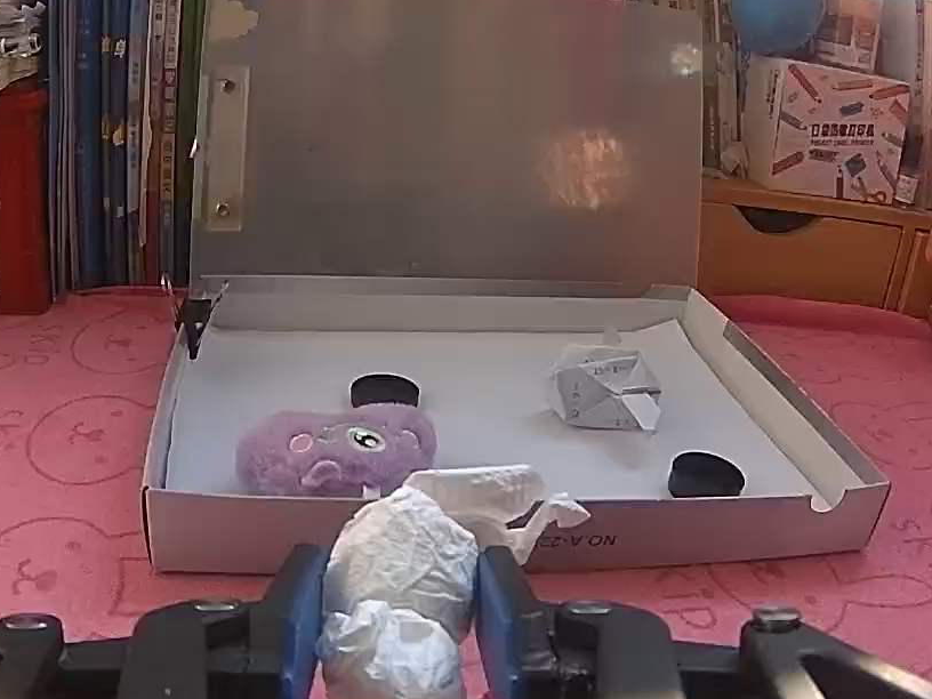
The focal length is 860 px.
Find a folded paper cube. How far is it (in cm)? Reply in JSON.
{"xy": [603, 386], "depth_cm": 39.2}
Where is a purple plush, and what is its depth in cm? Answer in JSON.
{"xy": [336, 446], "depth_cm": 30.9}
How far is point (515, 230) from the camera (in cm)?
51.5
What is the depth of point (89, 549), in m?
0.297
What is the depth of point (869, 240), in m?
0.572
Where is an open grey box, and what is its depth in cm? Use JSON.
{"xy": [848, 501], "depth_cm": 31.2}
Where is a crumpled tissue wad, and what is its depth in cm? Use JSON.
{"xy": [399, 620], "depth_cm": 12.4}
